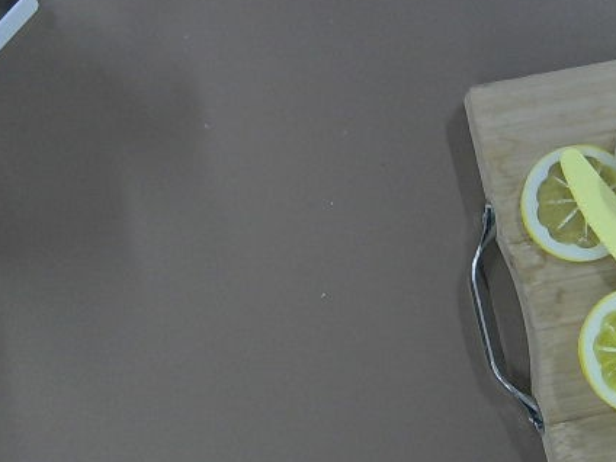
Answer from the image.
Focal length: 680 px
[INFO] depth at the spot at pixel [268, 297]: 35.0 centimetres.
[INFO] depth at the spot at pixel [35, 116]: 37.5 centimetres.
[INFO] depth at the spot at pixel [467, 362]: 33.7 centimetres.
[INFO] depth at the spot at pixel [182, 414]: 34.3 centimetres.
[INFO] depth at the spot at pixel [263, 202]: 35.8 centimetres.
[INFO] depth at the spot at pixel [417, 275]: 34.6 centimetres.
